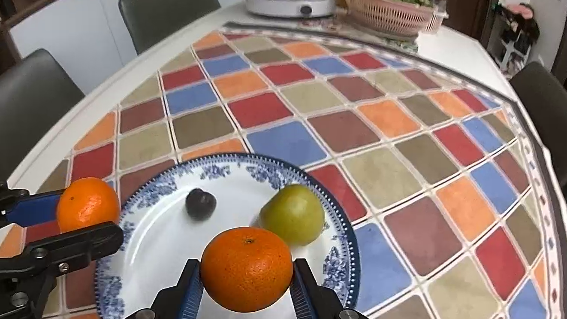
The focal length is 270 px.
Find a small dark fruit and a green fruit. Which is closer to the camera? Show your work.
Small dark fruit: pixel (200, 204), depth ~ 22.0 cm
Green fruit: pixel (293, 214), depth ~ 17.9 cm
Comparison: 17.9 < 22.0
Closer: green fruit
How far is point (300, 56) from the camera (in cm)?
41.4
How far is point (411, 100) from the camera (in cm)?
32.0
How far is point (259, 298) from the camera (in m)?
0.101
